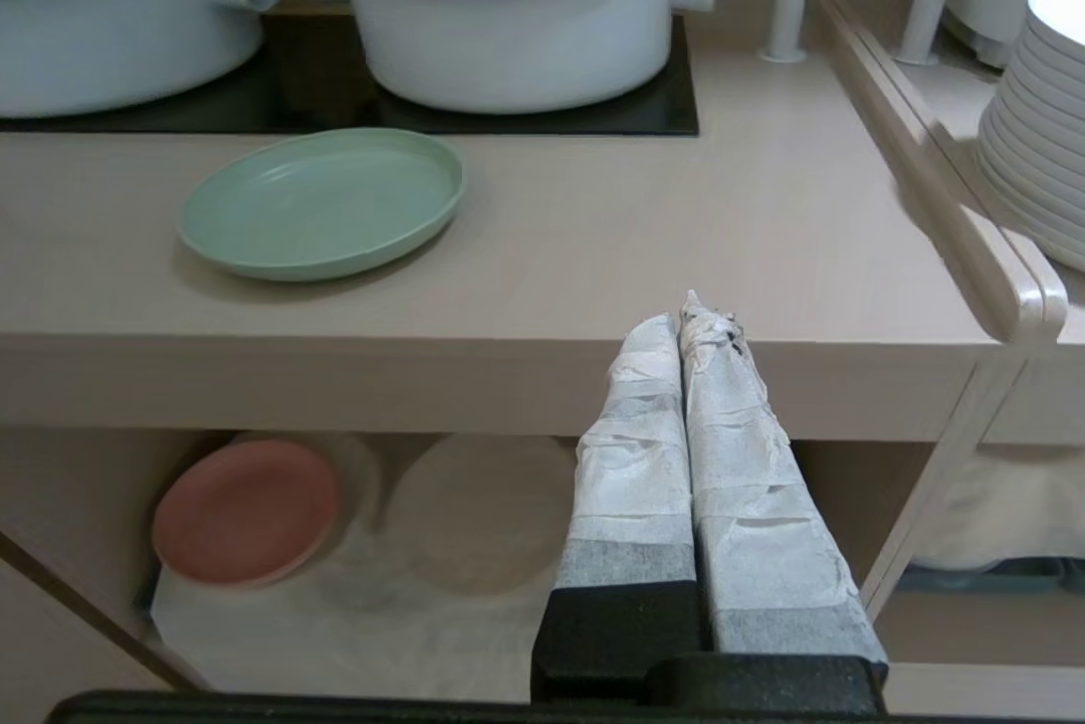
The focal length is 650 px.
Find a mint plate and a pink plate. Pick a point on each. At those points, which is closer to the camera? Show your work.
Mint plate: pixel (321, 202), depth ≈ 47.3 cm
Pink plate: pixel (243, 512), depth ≈ 76.3 cm
Comparison: 47.3 < 76.3
Closer to the camera: mint plate
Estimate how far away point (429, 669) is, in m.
0.729
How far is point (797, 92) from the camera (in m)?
0.628
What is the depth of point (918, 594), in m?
0.757
